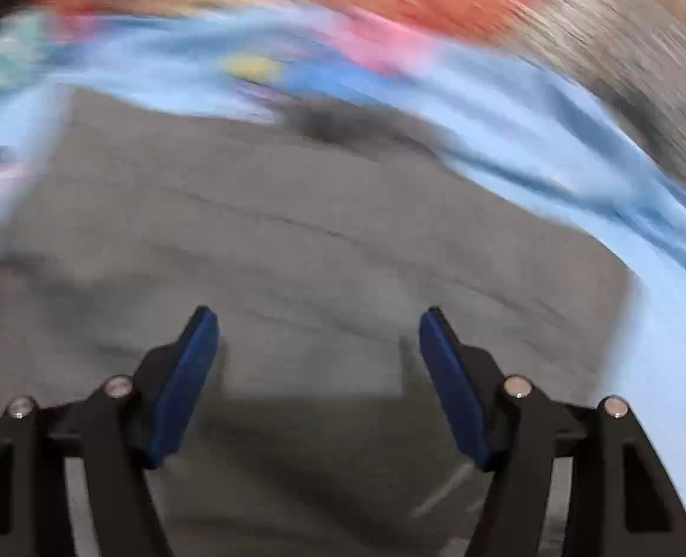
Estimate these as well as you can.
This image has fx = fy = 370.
Estimate depth: the spot at pixel [535, 394].
(1) 4 cm
(2) 8 cm
Answer:
2
Please tell me the depth of the spot at pixel [458, 119] as seen from the camera.
(1) 31 cm
(2) 129 cm
(3) 261 cm
(4) 63 cm
Answer:
1
Check whether the distance from the camera to the spot at pixel [439, 335] exceeds 6 cm.
(1) Yes
(2) No
Answer:
1
Which is nearer to the camera, would you say: the spot at pixel [506, 16] or the spot at pixel [324, 30]?
(1) the spot at pixel [506, 16]
(2) the spot at pixel [324, 30]
Answer:
1
The spot at pixel [469, 420] and the spot at pixel [557, 25]: which one is nearer to the camera?
(1) the spot at pixel [469, 420]
(2) the spot at pixel [557, 25]
Answer:
1
If you measured straight from the spot at pixel [469, 420] to the spot at pixel [506, 16] with a ruler, what would you get?
(1) 22 cm
(2) 12 cm
(3) 39 cm
Answer:
3
If you stretched a string from the spot at pixel [458, 119] straight to the spot at pixel [535, 394], how long would it be?
(1) 47 cm
(2) 30 cm
Answer:
2
